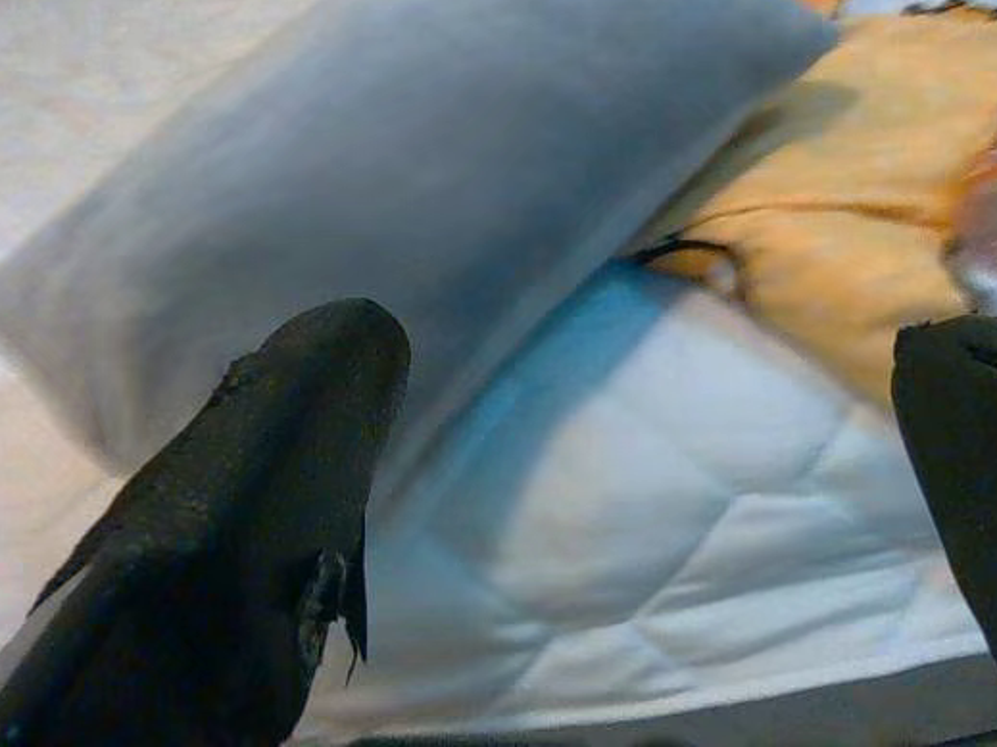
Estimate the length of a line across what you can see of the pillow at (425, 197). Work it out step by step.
True span: about 17.3 cm
Edge pixels: (284, 31), (533, 324)
Span in pixels = sqrt((533 - 284)^2 + (324 - 31)^2) = 385 px
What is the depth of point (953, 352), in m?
0.088
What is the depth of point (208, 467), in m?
0.064
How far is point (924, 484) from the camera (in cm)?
9.4
